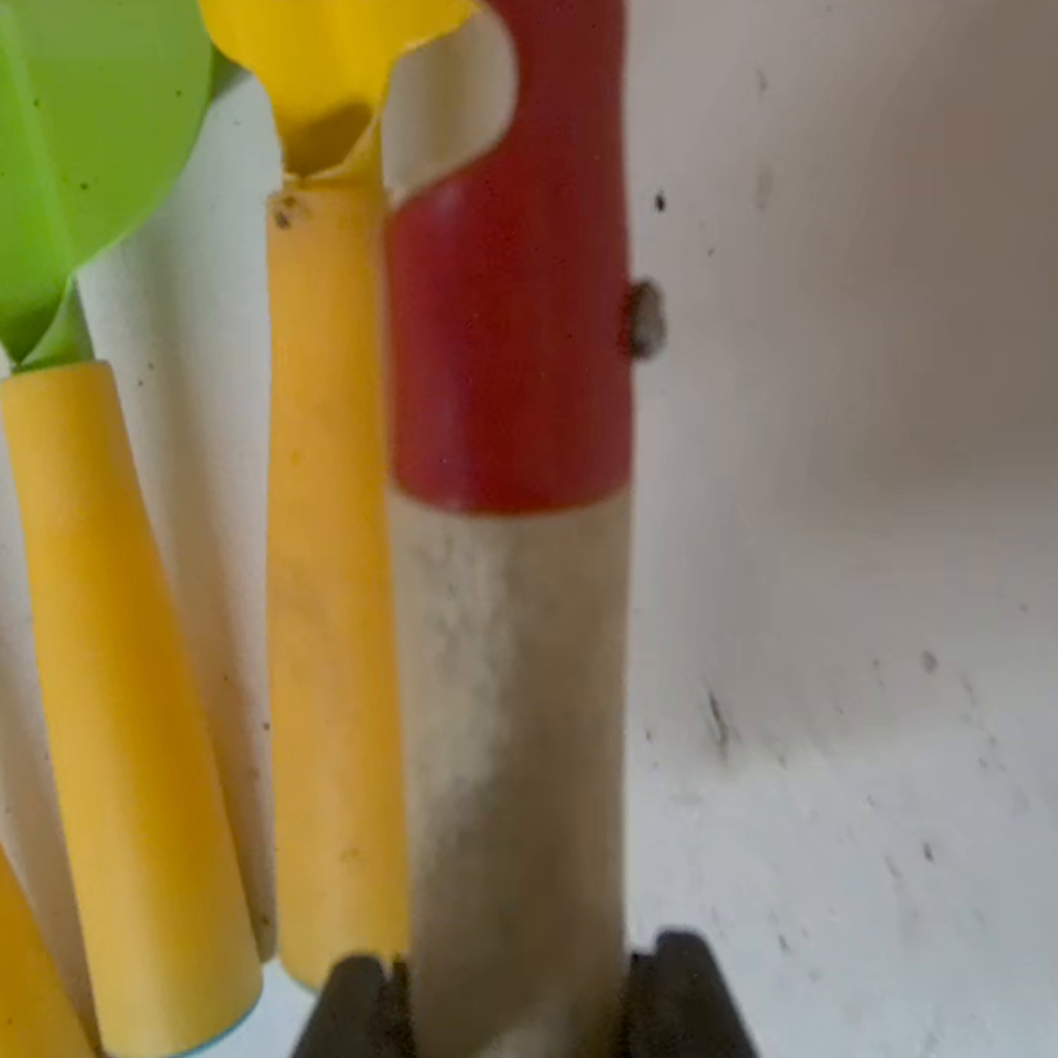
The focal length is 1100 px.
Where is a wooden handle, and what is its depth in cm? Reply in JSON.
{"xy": [128, 729], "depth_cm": 16.7}
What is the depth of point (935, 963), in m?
0.130
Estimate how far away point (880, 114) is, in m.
0.130
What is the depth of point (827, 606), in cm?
13.5
